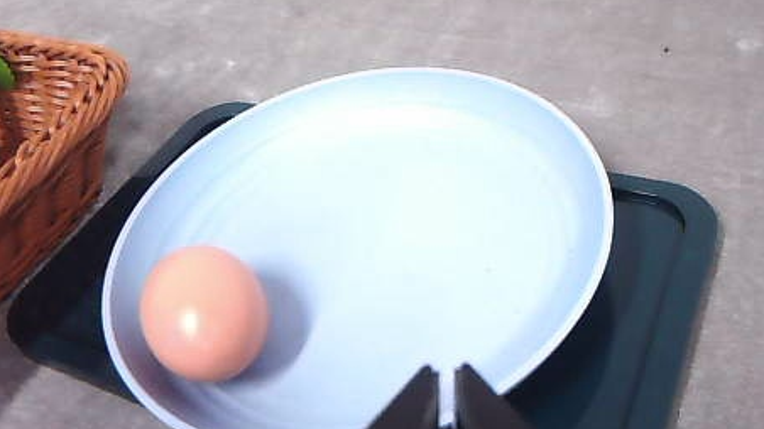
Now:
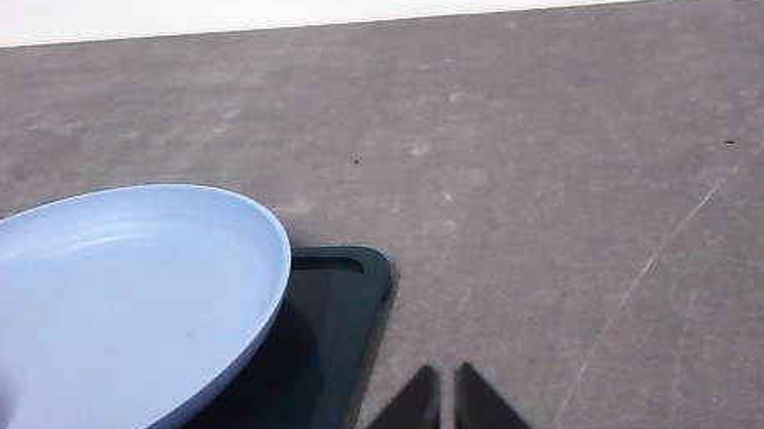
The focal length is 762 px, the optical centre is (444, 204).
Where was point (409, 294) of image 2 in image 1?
[737, 261]
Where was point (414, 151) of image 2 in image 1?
[742, 44]
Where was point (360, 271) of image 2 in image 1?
[680, 220]
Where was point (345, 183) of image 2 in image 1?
[654, 80]
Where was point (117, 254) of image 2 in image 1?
[406, 144]
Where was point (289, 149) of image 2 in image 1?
[585, 19]
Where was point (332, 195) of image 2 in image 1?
[637, 95]
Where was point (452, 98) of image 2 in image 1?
out of view
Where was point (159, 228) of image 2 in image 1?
[451, 122]
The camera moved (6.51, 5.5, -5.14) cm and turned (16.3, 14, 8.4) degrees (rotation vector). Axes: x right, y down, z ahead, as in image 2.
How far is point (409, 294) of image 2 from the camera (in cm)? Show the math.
Same point in image 1: (737, 261)
Lens distortion: small
Corrected for the turn = (737, 261) rotated by (-16.3, -14, -8.4) degrees = (569, 448)
Disparity in x = 569 − 409 = 160 px
Pixels from centre = 569 − 444 = 125 px
Depth = (focal length × move right − pixels from centre × move ahead) ÷ disparity = (762 × 6.51 − 125 × (-5.14)) ÷ 160 = (4960.62 − (-642.5)) ÷ 160 = 5603.12 ÷ 160 = 35.0 cm
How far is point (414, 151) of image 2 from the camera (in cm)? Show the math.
Same point in image 1: (742, 44)
Lens distortion: small
Corrected for the turn = (742, 44) rotated by (-16.3, -14, -8.4) degrees = (529, 241)
Disparity in x = 529 − 414 = 115 px
Pixels from centre = 529 − 444 = 85 px
Depth = (focal length × move right − pixels from centre × move ahead) ÷ disparity = (762 × 6.51 − 85 × (-5.14)) ÷ 115 = (4960.62 − (-436.9)) ÷ 115 = 5397.52 ÷ 115 = 46.9 cm
